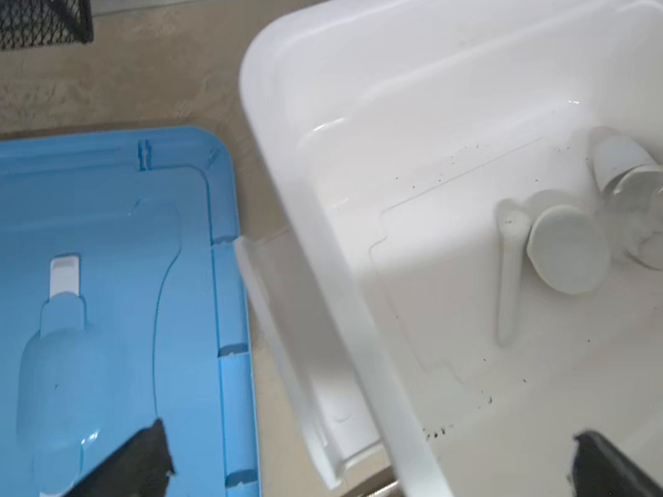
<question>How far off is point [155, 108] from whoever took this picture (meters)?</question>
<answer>0.355 m</answer>
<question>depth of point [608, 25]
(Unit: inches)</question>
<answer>11.1 in</answer>
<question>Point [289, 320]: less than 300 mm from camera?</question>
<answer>yes</answer>
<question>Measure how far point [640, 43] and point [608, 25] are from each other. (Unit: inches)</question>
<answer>1.5 in</answer>
